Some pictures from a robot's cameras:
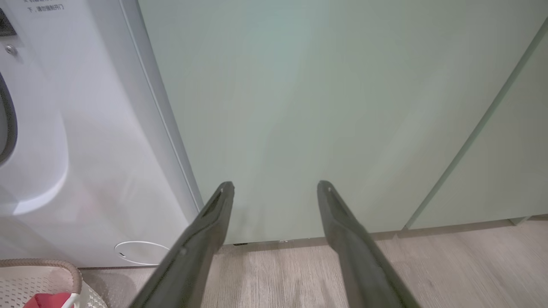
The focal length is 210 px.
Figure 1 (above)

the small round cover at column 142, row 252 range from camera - 42.1 centimeters
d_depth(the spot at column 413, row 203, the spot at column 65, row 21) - 25.1 centimeters
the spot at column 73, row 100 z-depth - 20.3 centimeters
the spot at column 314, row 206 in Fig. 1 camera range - 38.5 centimeters
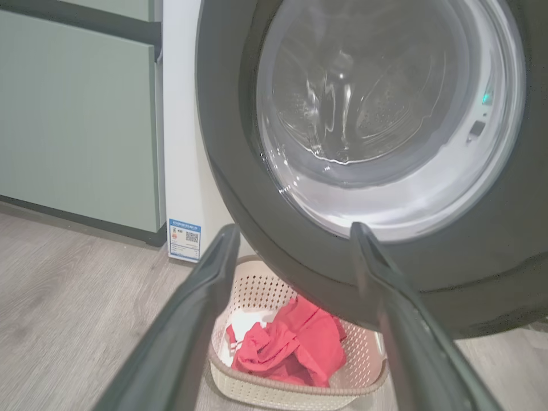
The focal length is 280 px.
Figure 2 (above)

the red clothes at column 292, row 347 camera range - 45.7 centimeters
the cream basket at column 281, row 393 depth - 41.6 centimeters
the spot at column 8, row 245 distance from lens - 68.2 centimeters
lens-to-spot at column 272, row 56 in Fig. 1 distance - 20.9 centimeters
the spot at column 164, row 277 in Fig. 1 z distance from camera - 5.9 centimeters
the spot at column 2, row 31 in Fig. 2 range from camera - 46.8 centimeters
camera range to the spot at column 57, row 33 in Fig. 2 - 45.6 centimeters
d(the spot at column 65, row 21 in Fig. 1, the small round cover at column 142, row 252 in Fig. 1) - 40.3 centimeters
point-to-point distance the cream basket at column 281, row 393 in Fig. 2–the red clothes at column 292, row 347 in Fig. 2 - 6.9 centimeters
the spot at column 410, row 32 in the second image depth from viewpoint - 37.5 centimeters
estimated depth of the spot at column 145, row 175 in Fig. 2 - 57.7 centimeters
